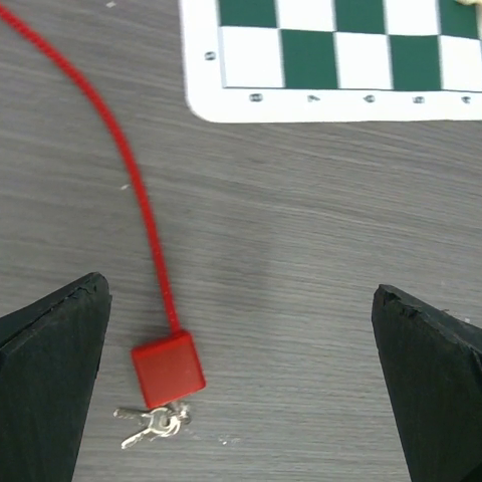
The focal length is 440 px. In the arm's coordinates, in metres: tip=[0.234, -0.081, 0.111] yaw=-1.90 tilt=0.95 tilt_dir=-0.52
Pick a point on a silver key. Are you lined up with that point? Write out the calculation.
Silver key: pixel (162, 421)
Spot straight below the gripper: (200, 283)
Error right in the image ≈ -0.021 m
Error up in the image ≈ -0.077 m
Image right, in the arm's axes = (cos(yaw), sin(yaw)) = (cos(-1.90), sin(-1.90)) = (-0.323, -0.946)
Image up, in the arm's axes = (-sin(yaw), cos(yaw)) = (0.946, -0.323)
Move = error right × image right + error up × image up = -0.021 × (-0.323, -0.946) + (-0.077) × (0.946, -0.323) = (-0.066, 0.045) m
New position = tip + move = (0.234, -0.081) + (-0.066, 0.045) = (0.168, -0.036) m
Distance to move = √((-0.066)² + 0.045²) = 0.080 m
Lined up (within 0.02 m)? 0.080 ≥ 0.02, so no
